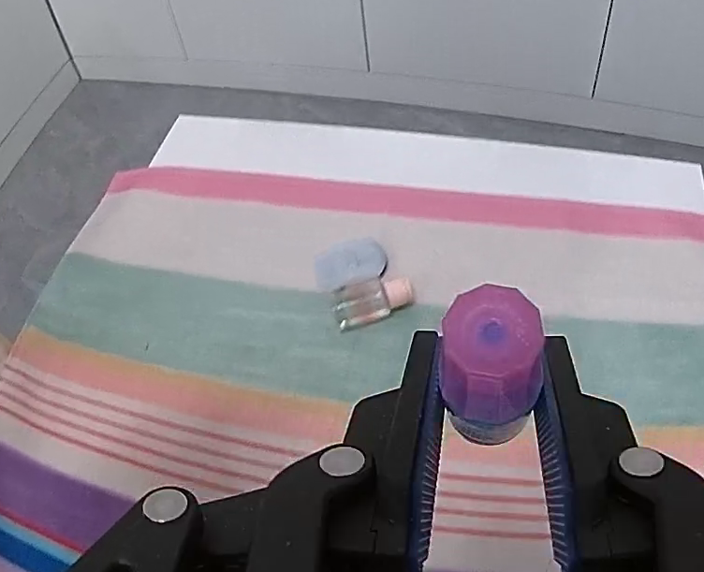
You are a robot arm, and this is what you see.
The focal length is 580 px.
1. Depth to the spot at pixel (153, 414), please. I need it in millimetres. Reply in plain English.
Along the camera's viewing axis, the spot at pixel (153, 414) is 421 mm out.
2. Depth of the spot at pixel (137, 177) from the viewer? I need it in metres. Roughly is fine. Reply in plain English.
The spot at pixel (137, 177) has a depth from the camera of 0.55 m.
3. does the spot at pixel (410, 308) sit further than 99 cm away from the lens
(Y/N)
N.
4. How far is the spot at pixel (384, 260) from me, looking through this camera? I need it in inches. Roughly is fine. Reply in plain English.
Seen from the camera, the spot at pixel (384, 260) lies at a depth of 18 in.
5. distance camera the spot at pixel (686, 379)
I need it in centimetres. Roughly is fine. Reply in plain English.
In this image, the depth of the spot at pixel (686, 379) is roughly 37 cm.
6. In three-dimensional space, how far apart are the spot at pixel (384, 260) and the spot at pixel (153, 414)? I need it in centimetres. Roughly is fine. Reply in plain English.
The 3D distance between the spot at pixel (384, 260) and the spot at pixel (153, 414) comes to 22 cm.
